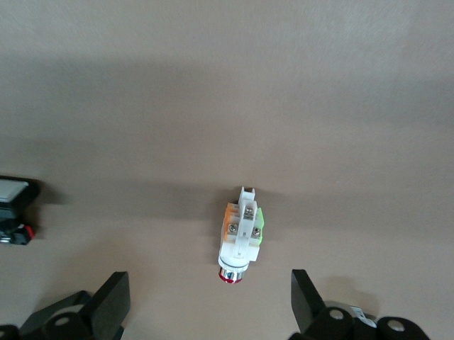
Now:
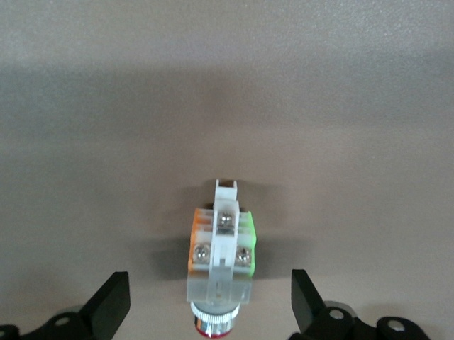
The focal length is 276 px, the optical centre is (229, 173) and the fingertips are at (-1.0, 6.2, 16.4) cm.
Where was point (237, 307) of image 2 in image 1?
[248, 264]
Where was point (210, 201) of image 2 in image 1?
[236, 198]
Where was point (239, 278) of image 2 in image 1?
[252, 245]
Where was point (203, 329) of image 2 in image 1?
[224, 276]
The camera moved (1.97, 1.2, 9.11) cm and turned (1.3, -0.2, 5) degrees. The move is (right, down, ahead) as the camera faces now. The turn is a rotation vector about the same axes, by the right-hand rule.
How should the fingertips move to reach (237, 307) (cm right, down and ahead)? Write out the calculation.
Match in image 1: (248, 264)
Lens distortion: small
With the camera's turn undone = (248, 264) rotated by (-1.3, 0.2, -5) degrees = (257, 269)
Parallax in y = 269 - 307 = -38 px
Pixels from centre = 269 - 173 = 96 px
Depth = (focal length * move down - pixels from centre * move ahead) / parallax = (276 * 1.2 - 96 * 9.11) / (-38) = (331.2 - 874.56) / (-38) = -543.36 / (-38) = 14.3 cm
Right of the camera ≈ 0.5 cm
Down from the camera ≈ 7.1 cm
From the fingertips = (right, down, depth) - fingertips = (0.5, 7.1, 14.3) - (-1.0, 6.2, 16.4) = (1.5, 0.9, -2.1) cm
Between the fingers? yes
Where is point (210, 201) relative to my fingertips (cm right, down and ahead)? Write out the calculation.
Match in image 1: (236, 198)
Lens distortion: small
With the camera's turn undone = (236, 198) rotated by (-1.3, 0.2, -5) degrees = (239, 204)
Parallax in x = 239 - 210 = 29 px
Pixels from centre = 239 - 229 = 10 px
Depth = (focal length * move right - pixels from centre * move ahead) / parallax = (276 * 1.97 - 10 * 9.11) / 29 = (543.72 - 91.1) / 29 = 452.62 / 29 = 15.6 cm
Right of the camera = (x - centre x) * depth / focal length = (210 - 229) * 15.6 / 276 = -1.1 cm
Down from the camera = (y - centre y) * depth / focal length = (201 - 173) * 15.6 / 276 = 1.6 cm
From the fingertips = (right, down, depth) - fingertips = (-1.1, 1.6, 15.6) - (-1.0, 6.2, 16.4) = (-0.1, -4.6, -0.8) cm
Between the fingers? no
